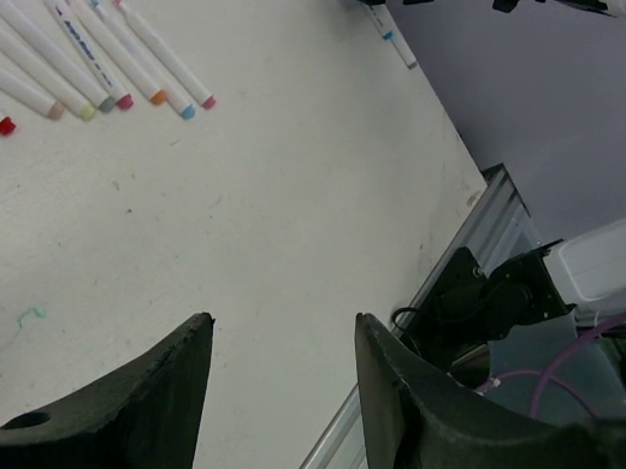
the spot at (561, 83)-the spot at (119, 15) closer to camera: the spot at (119, 15)
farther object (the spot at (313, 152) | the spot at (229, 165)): the spot at (313, 152)
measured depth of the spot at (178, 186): 38 cm
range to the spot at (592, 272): 40 cm
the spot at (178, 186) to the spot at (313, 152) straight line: 16 cm
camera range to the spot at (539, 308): 43 cm
